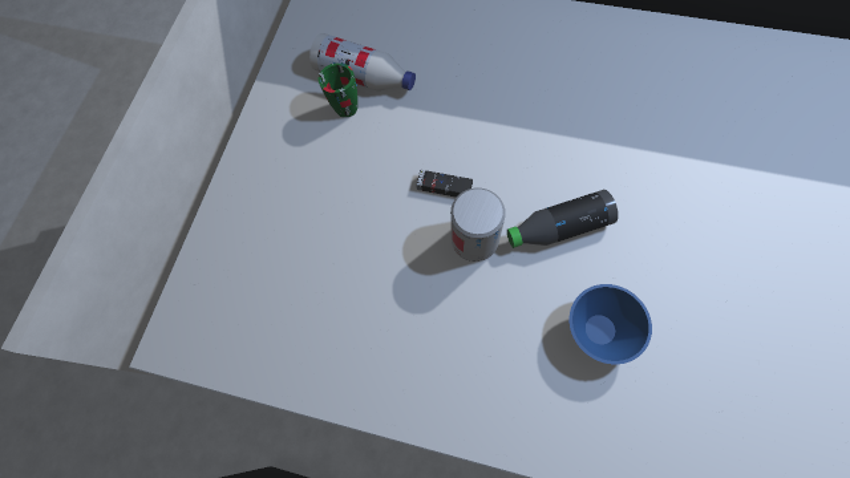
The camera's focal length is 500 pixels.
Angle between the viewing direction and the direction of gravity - 21°
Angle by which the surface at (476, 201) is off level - 0°
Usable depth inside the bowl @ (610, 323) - 49 millimeters
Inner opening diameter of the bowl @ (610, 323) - 99 millimeters
